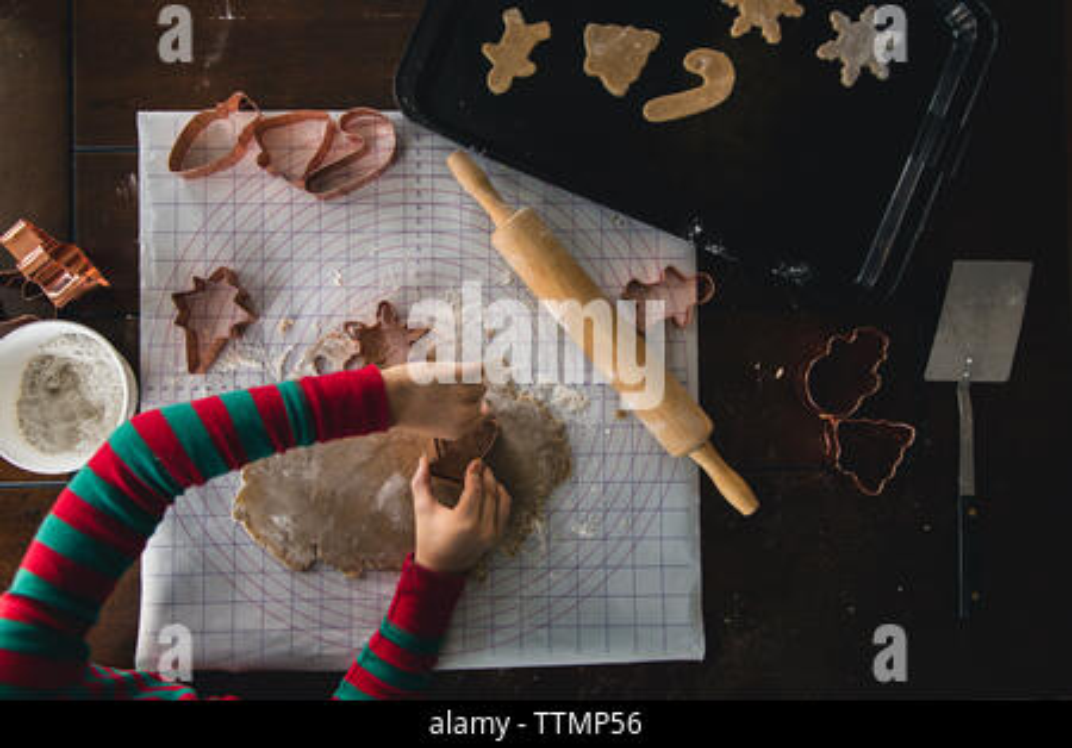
Operator: Can you tell whether the metal spatula at pixel 975,363 is broader than 10 centimetres?
Robot: Nope
Operator: Estimate the true distance between the white cutting mat at pixel 334,279 and the rolling pin at pixel 582,289. In centimeters, please. A rough figure will do. Write numbers in words.
Robot: Twenty-three centimetres
Operator: How wide does the white cutting mat at pixel 334,279 measure, in centimeters? A rough figure will do. Write numbers in words.
Robot: Fifty-nine centimetres
Operator: For this image, determine the depth of the rolling pin at pixel 582,289. In centimeters, please. A rough figure will do. Write numbers in words.
Robot: Eighty-eight centimetres
Operator: How much length does the rolling pin at pixel 582,289 have, in centimeters? A rough figure will do. Write numbers in words.
Robot: Forty-one centimetres
Operator: Give the depth of the metal spatula at pixel 975,363 relative to the camera. In centimeters, please. A rough figure will do. Write numbers in words.
Robot: Ninety-one centimetres
